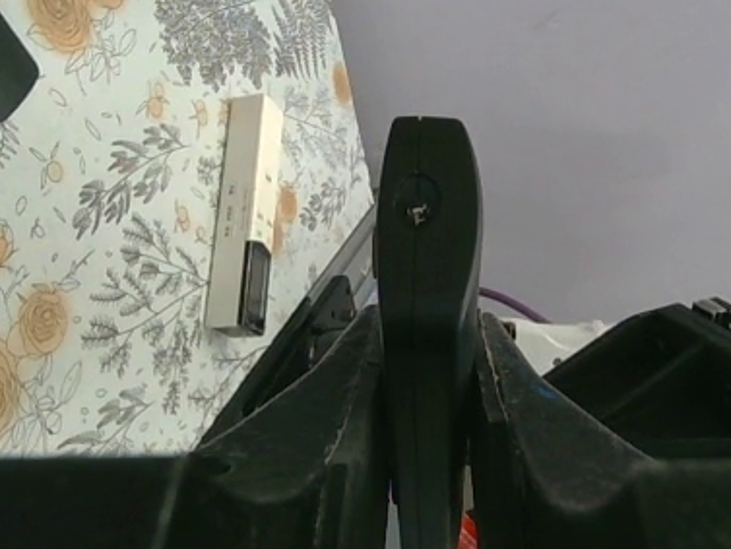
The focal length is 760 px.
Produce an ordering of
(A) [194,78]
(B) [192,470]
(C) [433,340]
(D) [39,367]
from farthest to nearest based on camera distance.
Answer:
(A) [194,78], (D) [39,367], (C) [433,340], (B) [192,470]

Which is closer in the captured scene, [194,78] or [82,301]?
[82,301]

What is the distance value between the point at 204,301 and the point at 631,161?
0.465 m

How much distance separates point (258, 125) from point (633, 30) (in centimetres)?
38.7

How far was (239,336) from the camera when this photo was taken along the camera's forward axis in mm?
466

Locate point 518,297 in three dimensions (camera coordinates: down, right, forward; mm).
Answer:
(25, 168, 825)

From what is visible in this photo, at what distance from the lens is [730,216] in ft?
2.363

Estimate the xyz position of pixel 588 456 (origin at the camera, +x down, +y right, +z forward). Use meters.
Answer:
(0.018, 0.023, 0.076)

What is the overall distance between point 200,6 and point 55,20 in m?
0.136

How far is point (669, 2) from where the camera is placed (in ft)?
2.131

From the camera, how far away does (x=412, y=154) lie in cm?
9.9

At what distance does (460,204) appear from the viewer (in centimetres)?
9.5

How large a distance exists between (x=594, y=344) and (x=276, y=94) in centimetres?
38.6

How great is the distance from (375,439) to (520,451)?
20mm

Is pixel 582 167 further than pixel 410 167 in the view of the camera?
Yes

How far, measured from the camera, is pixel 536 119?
0.732 metres

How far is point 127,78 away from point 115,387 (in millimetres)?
153

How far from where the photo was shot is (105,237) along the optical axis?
14.55 inches

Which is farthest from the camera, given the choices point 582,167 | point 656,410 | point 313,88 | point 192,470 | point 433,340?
point 582,167

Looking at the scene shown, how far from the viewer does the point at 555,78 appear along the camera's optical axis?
0.709 meters

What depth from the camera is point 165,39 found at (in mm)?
426

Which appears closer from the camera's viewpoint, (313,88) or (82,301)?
(82,301)

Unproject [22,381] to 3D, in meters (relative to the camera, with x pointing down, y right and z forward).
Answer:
(0.042, -0.135, 0.317)
